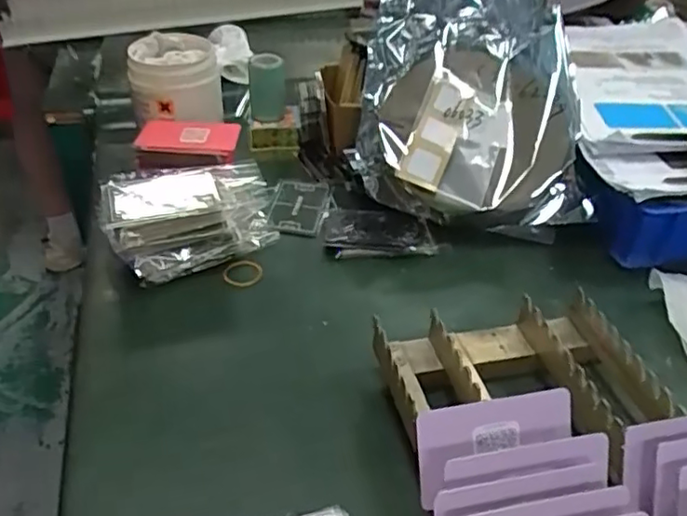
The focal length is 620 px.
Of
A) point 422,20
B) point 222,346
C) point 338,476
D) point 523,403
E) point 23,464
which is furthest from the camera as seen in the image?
point 23,464

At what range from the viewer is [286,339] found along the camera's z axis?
45.4 cm

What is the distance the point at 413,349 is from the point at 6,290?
1.498 m

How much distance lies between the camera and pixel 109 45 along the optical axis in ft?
2.868

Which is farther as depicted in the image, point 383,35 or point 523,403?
point 383,35

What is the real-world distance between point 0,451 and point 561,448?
4.032 feet

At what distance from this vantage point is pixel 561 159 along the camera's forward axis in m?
0.554

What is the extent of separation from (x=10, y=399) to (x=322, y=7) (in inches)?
40.71

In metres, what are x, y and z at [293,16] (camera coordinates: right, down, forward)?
(-0.075, -0.364, 0.936)

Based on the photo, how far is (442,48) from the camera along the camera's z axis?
0.597 meters

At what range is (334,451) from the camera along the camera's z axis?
1.287ft

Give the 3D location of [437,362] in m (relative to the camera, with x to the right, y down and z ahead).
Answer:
(0.064, 0.072, 0.428)

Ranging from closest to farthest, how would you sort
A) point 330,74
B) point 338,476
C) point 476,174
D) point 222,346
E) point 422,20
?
1. point 338,476
2. point 222,346
3. point 476,174
4. point 422,20
5. point 330,74

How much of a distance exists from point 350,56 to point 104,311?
0.387 meters

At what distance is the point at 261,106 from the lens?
76.2 cm

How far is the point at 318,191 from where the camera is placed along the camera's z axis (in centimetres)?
62.4

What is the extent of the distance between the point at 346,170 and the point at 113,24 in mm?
476

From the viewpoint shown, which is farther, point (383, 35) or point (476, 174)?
point (383, 35)

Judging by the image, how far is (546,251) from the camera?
0.566 meters

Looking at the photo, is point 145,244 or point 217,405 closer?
point 217,405

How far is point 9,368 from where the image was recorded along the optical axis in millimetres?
1375

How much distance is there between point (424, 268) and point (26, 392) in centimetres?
111.9

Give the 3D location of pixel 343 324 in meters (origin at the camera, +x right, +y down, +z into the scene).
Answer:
(0.000, 0.052, 0.481)
